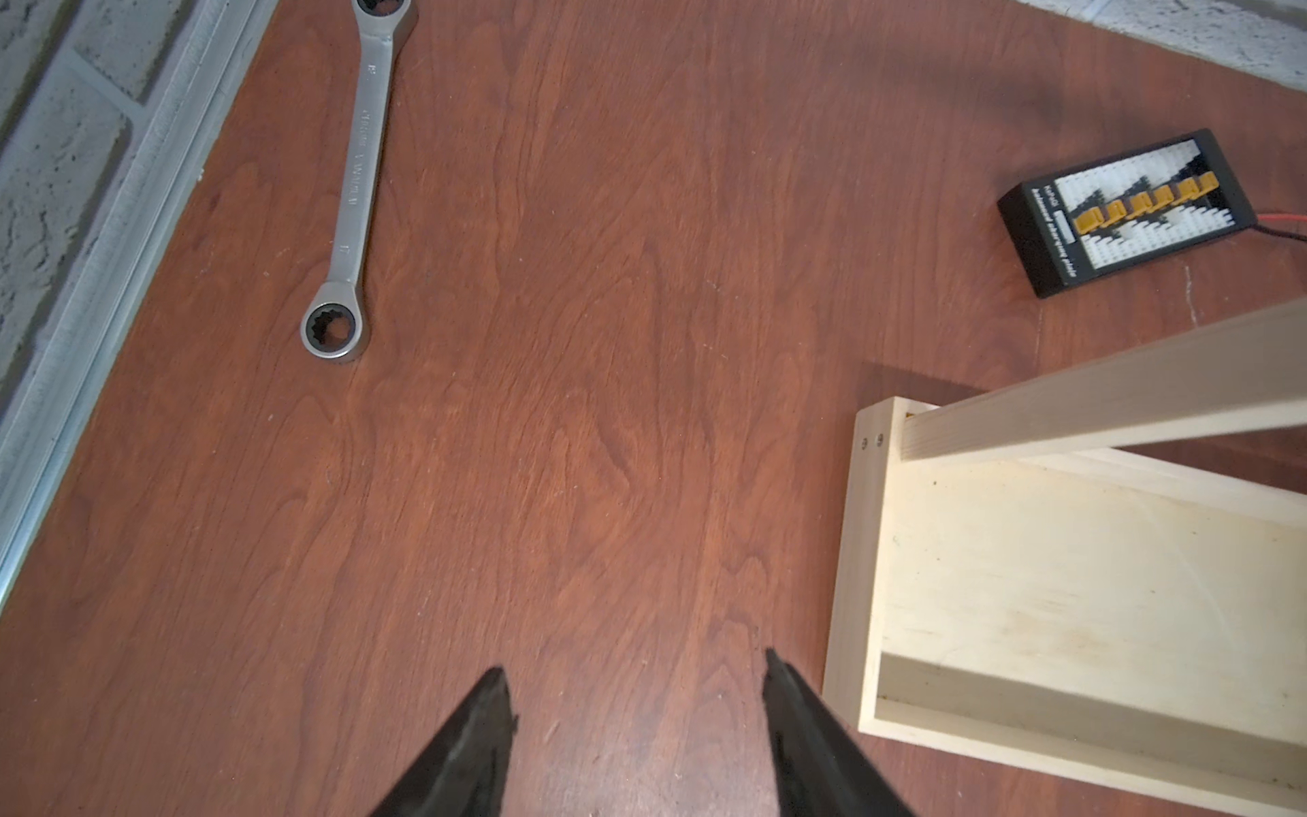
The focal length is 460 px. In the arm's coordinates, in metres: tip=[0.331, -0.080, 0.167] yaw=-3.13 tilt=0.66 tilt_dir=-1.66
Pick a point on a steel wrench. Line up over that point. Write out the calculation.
Steel wrench: pixel (353, 183)
Going straight down, the gripper lands at: (622, 579)
Error right in the picture ≈ -0.159 m
Error up in the picture ≈ 0.214 m
Picture right, in the arm's axes = (cos(yaw), sin(yaw)) = (cos(-3.13), sin(-3.13)) = (-1.000, -0.012)
Picture up, in the arm's axes = (-sin(yaw), cos(yaw)) = (0.012, -1.000)
Move = error right × picture right + error up × picture up = -0.159 × (-1.000, -0.012) + 0.214 × (0.012, -1.000) = (0.162, -0.212) m
Goal = tip + move = (0.331, -0.080) + (0.162, -0.212) = (0.493, -0.292) m
Distance to move = √(0.162² + (-0.212)²) = 0.267 m
Lined up before moving (within 0.02 m)? 0.267 ≥ 0.02, so no
